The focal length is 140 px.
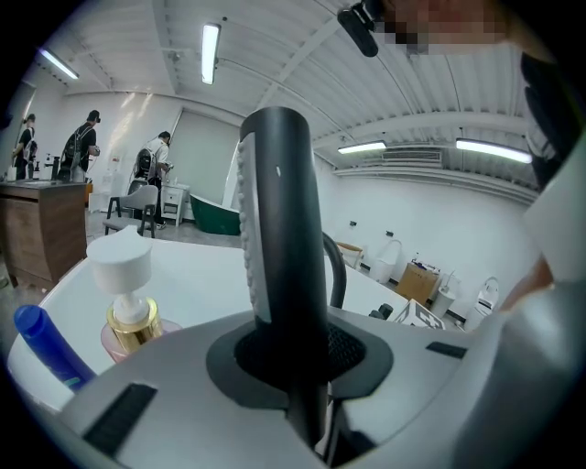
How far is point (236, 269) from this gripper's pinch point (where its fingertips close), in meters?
0.701

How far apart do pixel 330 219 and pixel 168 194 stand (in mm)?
4421

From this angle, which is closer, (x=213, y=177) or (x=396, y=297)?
(x=396, y=297)

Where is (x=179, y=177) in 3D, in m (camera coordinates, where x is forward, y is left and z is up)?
(2.372, 2.518, 1.295)

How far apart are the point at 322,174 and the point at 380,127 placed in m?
2.426

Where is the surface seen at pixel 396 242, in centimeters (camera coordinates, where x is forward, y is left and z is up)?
(271.3, -228.2, -13.0)

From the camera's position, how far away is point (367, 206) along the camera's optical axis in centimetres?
360.0

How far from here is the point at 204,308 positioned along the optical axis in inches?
17.83

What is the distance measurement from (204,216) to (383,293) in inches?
111.38

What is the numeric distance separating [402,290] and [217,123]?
204.43 inches

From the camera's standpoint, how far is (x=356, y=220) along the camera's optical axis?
12.597 feet

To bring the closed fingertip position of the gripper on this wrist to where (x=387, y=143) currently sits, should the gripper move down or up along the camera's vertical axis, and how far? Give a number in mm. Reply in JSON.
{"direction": "up", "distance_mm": 2028}

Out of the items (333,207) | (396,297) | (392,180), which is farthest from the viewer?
(333,207)

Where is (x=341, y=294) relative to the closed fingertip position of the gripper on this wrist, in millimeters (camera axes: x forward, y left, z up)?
(120, -75, -50)

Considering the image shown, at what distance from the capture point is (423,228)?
2417mm

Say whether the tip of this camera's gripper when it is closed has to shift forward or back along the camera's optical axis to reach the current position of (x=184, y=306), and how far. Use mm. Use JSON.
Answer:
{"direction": "forward", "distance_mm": 319}

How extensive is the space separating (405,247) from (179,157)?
5457 mm

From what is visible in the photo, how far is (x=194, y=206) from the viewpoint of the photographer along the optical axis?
2224mm

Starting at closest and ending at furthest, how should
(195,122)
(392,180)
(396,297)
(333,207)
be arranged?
(396,297)
(195,122)
(392,180)
(333,207)

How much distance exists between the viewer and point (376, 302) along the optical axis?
2.038 ft

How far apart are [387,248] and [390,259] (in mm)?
264

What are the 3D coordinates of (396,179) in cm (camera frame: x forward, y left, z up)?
(290.2, -256.7, 145.6)

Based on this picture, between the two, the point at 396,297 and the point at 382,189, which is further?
the point at 382,189

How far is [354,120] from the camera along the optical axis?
204.3cm

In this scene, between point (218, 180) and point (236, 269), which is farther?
point (218, 180)

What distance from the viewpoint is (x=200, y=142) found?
2390mm

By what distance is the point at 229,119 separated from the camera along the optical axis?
2.458 metres
